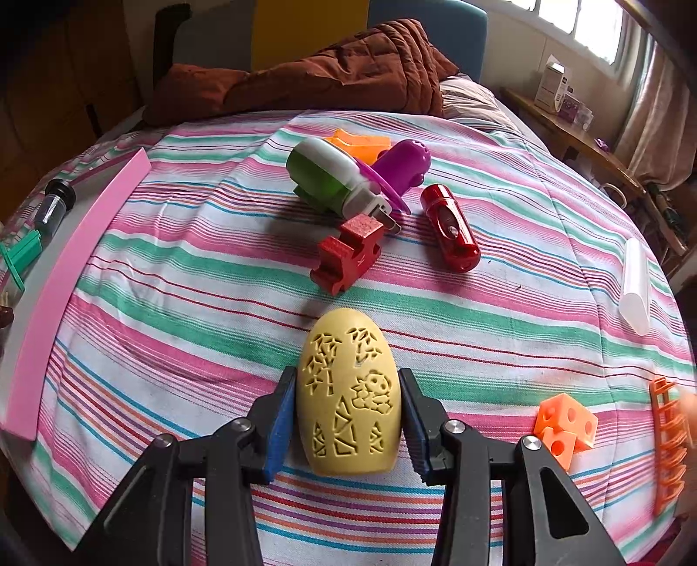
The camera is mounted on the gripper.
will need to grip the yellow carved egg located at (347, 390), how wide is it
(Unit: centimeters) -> The yellow carved egg located at (347, 390) has a width of 4.1cm.
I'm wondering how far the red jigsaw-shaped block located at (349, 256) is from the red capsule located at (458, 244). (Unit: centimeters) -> A string stretched from the red capsule located at (458, 244) to the red jigsaw-shaped block located at (349, 256) would measure 7.3cm.
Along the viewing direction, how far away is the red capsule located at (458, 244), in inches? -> The camera sees the red capsule located at (458, 244) at a depth of 6.0in.
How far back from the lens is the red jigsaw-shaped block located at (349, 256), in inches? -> The distance from the camera to the red jigsaw-shaped block located at (349, 256) is 5.0in.
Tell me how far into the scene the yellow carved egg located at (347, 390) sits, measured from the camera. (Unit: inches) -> Measured from the camera, the yellow carved egg located at (347, 390) is 3.8in away.
